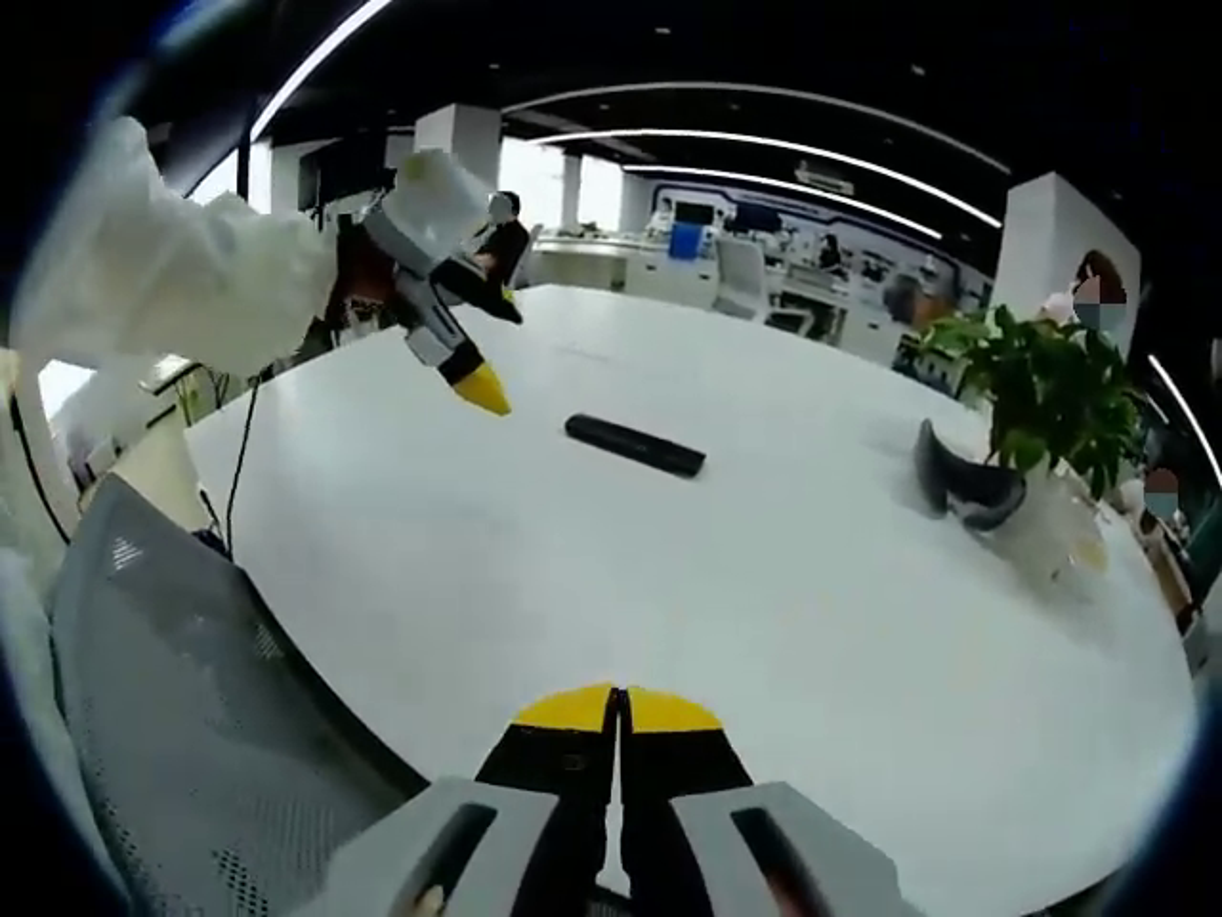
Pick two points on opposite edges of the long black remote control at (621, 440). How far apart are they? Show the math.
Physical size ≈ 15.4 cm
Opposite edges: (566, 422), (702, 467)
Size in the image = √((702 − 566)² + (467 − 422)²) = 143 px
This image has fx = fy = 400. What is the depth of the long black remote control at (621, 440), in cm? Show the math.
Depth = focal length × physical size ÷ size in the image = 400 × 15.4 ÷ 143 = 43.1 cm
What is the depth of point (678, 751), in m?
0.068
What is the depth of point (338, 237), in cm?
18.0
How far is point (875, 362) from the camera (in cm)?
208.5
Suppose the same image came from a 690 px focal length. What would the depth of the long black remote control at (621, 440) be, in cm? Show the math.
Depth = focal length × physical size ÷ size in the image = 690 × 15.4 ÷ 143 = 74.3 cm
